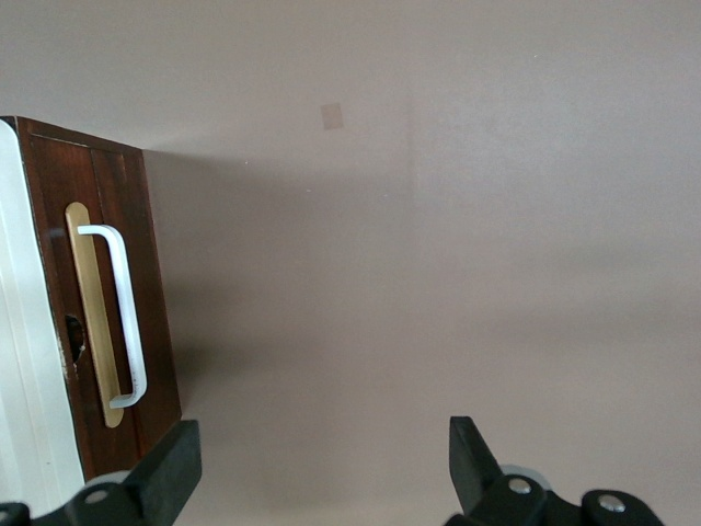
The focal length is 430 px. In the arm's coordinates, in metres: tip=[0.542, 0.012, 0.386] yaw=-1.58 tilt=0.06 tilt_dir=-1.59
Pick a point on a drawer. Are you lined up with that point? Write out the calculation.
Drawer: at (105, 318)
Where the gripper would land: (325, 260)
Offset right in the image ≈ -0.202 m
Offset up in the image ≈ -0.028 m
Image right, in the arm's axes = (cos(yaw), sin(yaw)) = (cos(-1.58), sin(-1.58)) = (-0.009, -1.000)
Image up, in the arm's axes = (-sin(yaw), cos(yaw)) = (1.000, -0.009)
Move = offset right * image right + offset up * image up = -0.202 * (-0.009, -1.000) + (-0.028) * (1.000, -0.009) = (-0.026, 0.202) m
Target = tip + move = (0.542, 0.012) + (-0.026, 0.202) = (0.516, 0.214) m
Length of the move = sqrt((-0.026)^2 + 0.202^2) = 0.204 m
Lined up (within 0.02 m)? 0.204 >= 0.02, so no
